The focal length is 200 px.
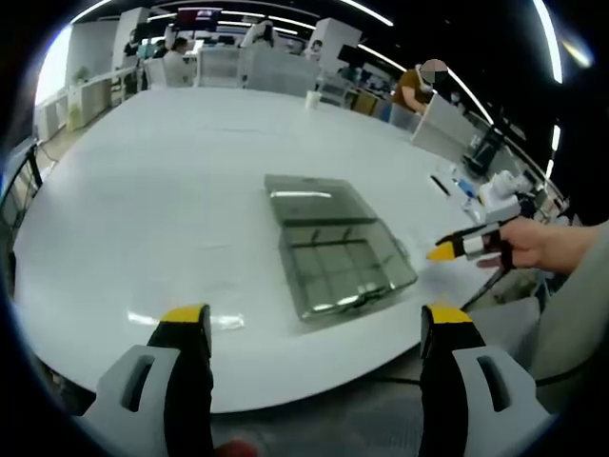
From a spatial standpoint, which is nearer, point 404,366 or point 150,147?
point 404,366

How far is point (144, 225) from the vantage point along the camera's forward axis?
213 mm

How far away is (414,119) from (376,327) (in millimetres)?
1608

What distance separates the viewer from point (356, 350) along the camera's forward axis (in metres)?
0.197

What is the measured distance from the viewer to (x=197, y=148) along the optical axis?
37.3 cm

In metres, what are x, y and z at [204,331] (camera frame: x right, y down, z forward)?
(-0.052, 0.052, 0.075)

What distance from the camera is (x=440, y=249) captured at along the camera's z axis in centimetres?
28.2

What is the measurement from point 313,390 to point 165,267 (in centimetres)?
21.8

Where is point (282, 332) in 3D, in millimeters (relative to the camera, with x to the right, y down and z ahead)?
(-34, 120, 192)

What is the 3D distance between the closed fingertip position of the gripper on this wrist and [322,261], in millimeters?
150

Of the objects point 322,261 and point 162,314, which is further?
point 322,261

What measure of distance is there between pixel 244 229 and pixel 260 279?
0.079 m

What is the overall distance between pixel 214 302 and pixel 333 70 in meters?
4.700

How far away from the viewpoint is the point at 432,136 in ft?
3.432

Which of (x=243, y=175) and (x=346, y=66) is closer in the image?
(x=243, y=175)

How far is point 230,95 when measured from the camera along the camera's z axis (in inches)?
28.58

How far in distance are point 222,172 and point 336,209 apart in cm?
21.8

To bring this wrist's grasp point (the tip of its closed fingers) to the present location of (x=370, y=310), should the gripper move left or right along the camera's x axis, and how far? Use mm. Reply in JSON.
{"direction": "right", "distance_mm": 78}

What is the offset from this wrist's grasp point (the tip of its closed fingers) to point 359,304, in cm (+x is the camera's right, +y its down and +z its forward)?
(5.4, 4.3, 8.5)

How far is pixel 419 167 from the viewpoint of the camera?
0.754m

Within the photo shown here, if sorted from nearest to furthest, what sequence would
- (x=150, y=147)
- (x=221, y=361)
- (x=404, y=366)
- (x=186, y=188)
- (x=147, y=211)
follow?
(x=221, y=361) → (x=404, y=366) → (x=147, y=211) → (x=186, y=188) → (x=150, y=147)

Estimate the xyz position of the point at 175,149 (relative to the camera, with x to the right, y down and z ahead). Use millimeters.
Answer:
(-302, -156, 348)

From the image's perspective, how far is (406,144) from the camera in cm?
99.7

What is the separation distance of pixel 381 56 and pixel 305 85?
14.301 feet

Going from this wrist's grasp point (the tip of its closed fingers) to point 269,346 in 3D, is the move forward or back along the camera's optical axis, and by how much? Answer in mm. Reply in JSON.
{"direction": "forward", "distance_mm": 53}

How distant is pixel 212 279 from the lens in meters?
0.207

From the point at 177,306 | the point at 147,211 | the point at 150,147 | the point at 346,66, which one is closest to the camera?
the point at 177,306
